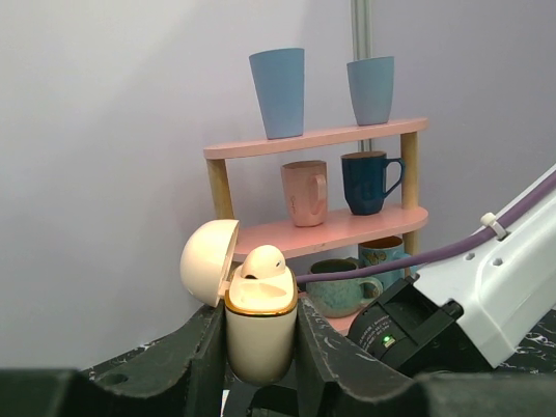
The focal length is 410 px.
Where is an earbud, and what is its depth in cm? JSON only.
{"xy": [265, 263], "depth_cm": 12.5}
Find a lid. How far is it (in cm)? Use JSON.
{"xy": [206, 256], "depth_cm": 13.0}
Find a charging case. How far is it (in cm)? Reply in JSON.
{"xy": [261, 305], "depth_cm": 11.6}
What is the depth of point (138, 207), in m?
0.741
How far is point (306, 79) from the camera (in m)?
0.913
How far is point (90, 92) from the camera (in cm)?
65.2
